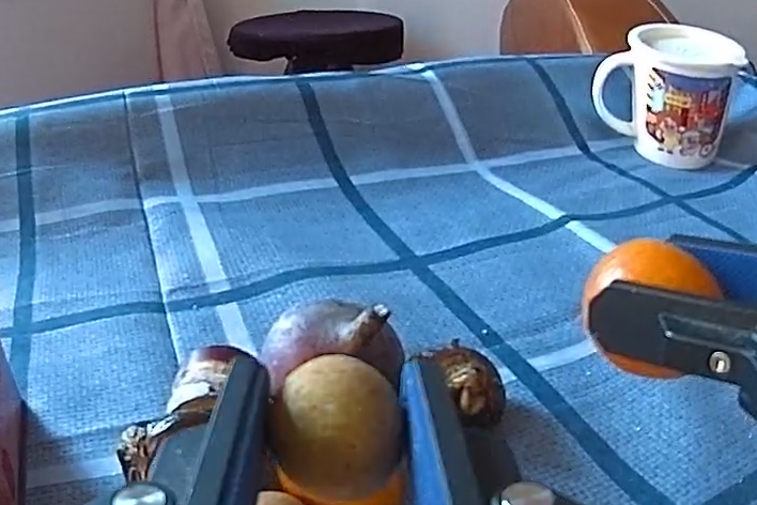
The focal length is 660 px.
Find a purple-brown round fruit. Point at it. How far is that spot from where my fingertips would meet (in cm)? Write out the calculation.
Where the fingertips would meet: pixel (333, 381), depth ≈ 13.1 cm
Purple-brown round fruit: pixel (326, 326), depth ≈ 21.7 cm
Forward = object depth − fingertip depth = 21.7 − 13.1 = 8.6 cm
Right of the fingertips ≈ -0.2 cm
Down from the fingertips ≈ 0.4 cm
Distance = √(forward² + right² + down²) = √(8.6² + (-0.2)² + 0.4²) = 8.6 cm
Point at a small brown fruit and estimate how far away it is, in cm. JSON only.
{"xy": [338, 408], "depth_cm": 10.5}
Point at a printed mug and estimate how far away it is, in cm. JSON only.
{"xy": [682, 65], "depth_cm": 42.1}
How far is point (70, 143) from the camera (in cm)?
41.5
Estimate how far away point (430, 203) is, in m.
0.413
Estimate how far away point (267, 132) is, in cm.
45.0
